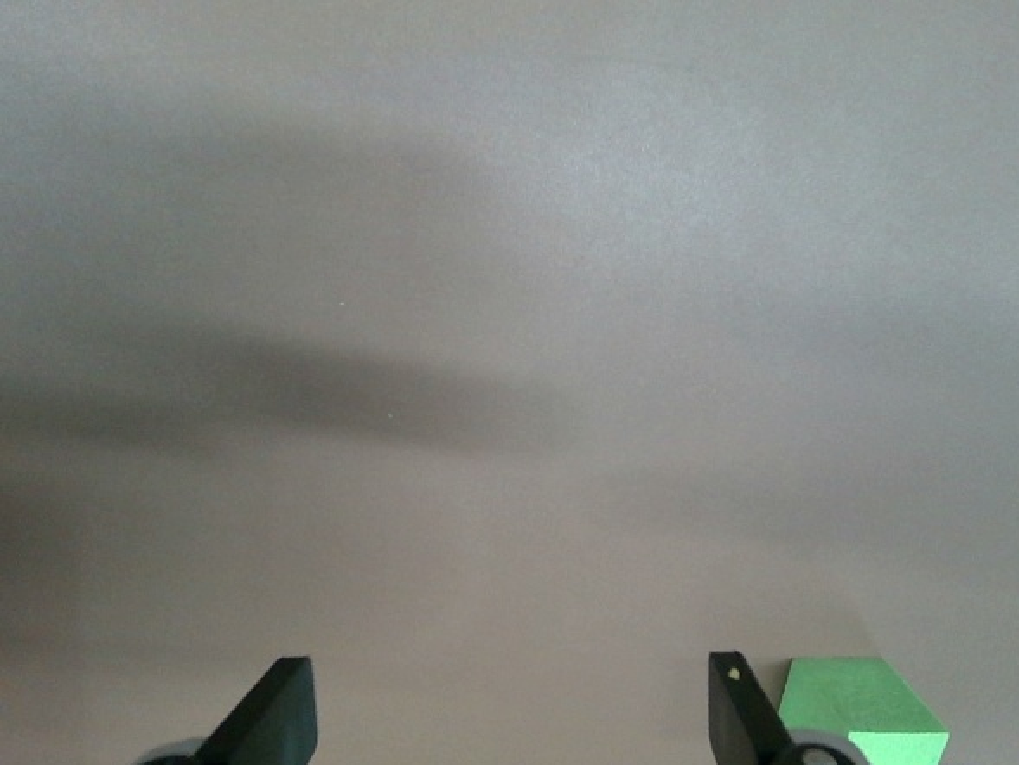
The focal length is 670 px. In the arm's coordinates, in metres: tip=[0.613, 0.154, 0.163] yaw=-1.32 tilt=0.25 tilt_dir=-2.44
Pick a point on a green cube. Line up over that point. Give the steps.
Green cube: pixel (858, 700)
Spot straight below the gripper: (491, 428)
Error right in the image ~ 0.193 m
Error up in the image ~ -0.162 m
Image right, in the arm's axes = (cos(yaw), sin(yaw)) = (cos(-1.32), sin(-1.32)) = (0.248, -0.969)
Image up, in the arm's axes = (-sin(yaw), cos(yaw)) = (0.969, 0.248)
Move = error right * image right + error up * image up = 0.193 * (0.248, -0.969) + (-0.162) * (0.969, 0.248) = (-0.109, -0.227) m
New position = tip + move = (0.613, 0.154) + (-0.109, -0.227) = (0.504, -0.073) m
Length of the move = sqrt((-0.109)**2 + (-0.227)**2) = 0.252 m
Already lined up (within 0.02 m)? 0.252 >= 0.02, so no
